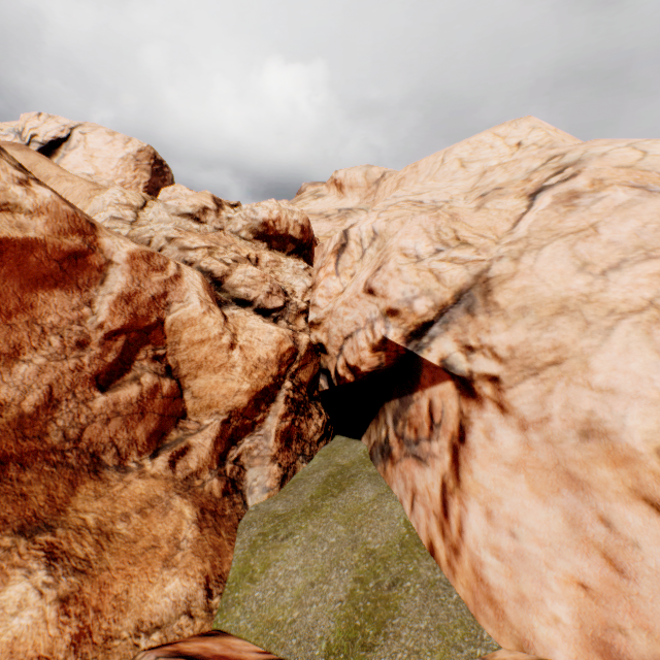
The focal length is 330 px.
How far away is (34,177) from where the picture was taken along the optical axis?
6648 mm

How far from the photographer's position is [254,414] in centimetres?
1045

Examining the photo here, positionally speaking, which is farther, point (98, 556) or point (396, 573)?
point (396, 573)

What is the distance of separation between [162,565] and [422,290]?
8.33 metres

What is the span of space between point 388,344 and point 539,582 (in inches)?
224

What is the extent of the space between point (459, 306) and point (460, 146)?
1277 cm

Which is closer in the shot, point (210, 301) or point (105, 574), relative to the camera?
point (105, 574)

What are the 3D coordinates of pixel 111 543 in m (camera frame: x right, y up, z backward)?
(-4.17, -4.10, -6.32)

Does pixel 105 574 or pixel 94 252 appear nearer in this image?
pixel 105 574

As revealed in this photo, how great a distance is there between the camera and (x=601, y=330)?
206 inches

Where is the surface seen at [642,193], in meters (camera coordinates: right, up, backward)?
(6.59, 2.88, -6.95)

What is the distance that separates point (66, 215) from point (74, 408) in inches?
154

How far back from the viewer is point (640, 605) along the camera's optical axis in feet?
12.9

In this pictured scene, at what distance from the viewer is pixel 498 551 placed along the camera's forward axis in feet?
18.6

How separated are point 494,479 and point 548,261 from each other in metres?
4.42

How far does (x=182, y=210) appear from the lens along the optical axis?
1221 centimetres

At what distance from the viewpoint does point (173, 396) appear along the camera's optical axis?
891cm

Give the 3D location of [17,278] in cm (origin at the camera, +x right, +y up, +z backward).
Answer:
(-565, 92, -595)

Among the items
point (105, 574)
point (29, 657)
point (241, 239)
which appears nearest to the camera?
point (29, 657)

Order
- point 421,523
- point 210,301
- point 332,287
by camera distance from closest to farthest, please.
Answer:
point 421,523, point 210,301, point 332,287

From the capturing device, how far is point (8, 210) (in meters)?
5.95

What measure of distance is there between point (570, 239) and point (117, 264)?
9880mm

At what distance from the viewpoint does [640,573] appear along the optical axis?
3986 mm
